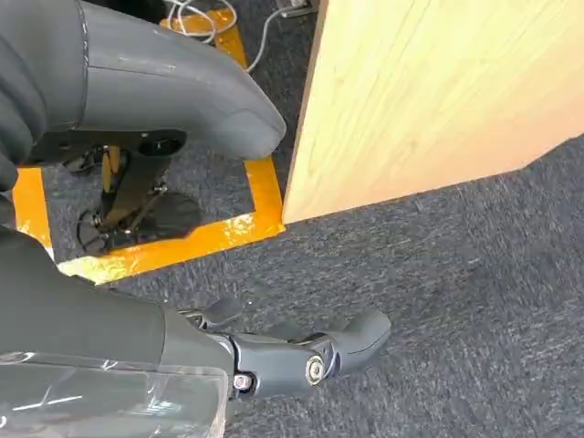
How far is point (300, 171) from where the picture was taken? Use a full sentence. Answer: The depth at point (300, 171) is 559 mm.
From this vantage point, how far off is point (239, 31)? Use a full sentence. Answer: Point (239, 31) has a depth from the camera of 925 mm.
Give me the depth of point (52, 222). Use a full sentence. Answer: Along the camera's viewing axis, point (52, 222) is 739 mm out.
